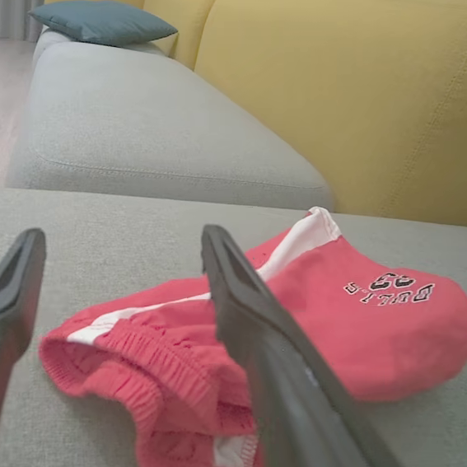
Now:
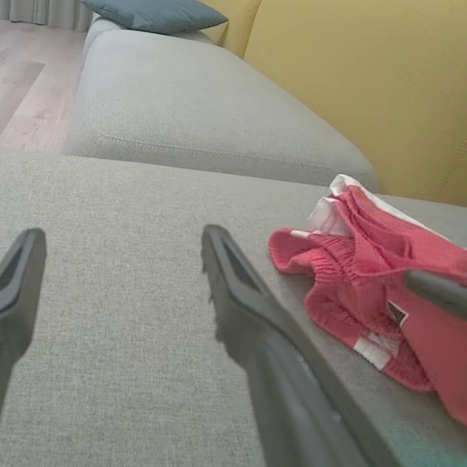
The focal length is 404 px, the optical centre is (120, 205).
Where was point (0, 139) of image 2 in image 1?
out of view
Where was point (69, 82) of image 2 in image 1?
[20, 95]
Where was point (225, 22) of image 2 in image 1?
[174, 33]
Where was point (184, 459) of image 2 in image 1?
out of view
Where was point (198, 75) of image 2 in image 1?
[148, 90]
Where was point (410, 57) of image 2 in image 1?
[356, 69]
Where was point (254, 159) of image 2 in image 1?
[207, 179]
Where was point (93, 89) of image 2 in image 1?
[38, 108]
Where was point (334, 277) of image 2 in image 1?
hidden
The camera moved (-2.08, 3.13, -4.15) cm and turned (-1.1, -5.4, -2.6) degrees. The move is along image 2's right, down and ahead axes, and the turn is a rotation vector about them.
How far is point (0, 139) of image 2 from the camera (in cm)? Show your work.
Match in image 1: out of view, so can't triangulate
Estimated depth ≈ 135.4 cm
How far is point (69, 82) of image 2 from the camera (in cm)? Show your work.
Match in image 1: (20, 95)
Lens distortion: small
Without the rotation = (20, 95) rotated by (1.1, 5.4, 2.6) degrees = (64, 85)
Parallax in x = 64 − 69 = -5 px, too small to triangulate
Estimated depth ≈ 208.6 cm
